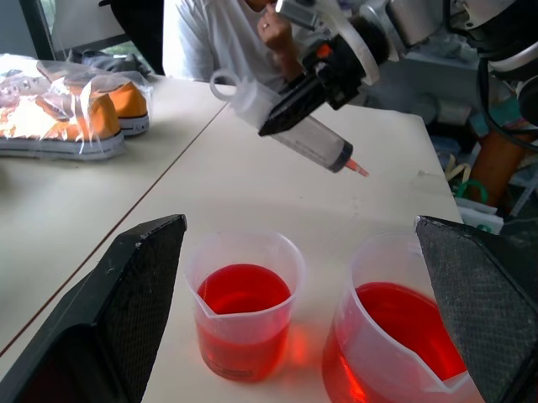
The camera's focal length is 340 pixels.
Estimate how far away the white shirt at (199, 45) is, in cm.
91.2
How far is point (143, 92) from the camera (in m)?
0.51
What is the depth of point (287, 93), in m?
0.29
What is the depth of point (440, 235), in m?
0.09
